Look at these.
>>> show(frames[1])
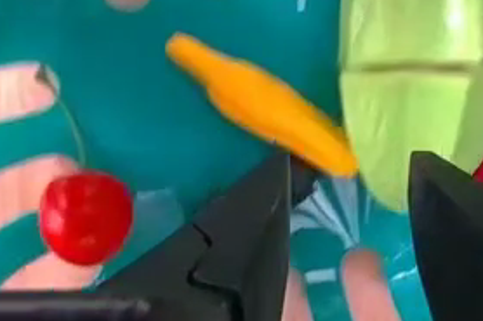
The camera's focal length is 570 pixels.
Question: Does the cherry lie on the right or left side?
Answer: Left.

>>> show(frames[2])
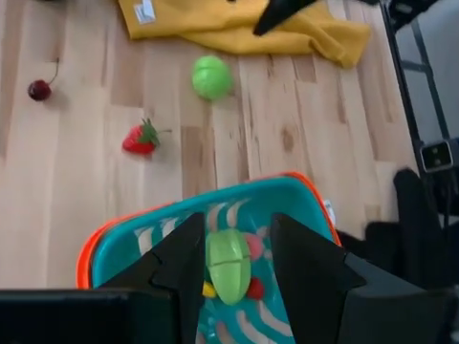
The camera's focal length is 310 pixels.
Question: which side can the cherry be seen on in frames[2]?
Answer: Left.

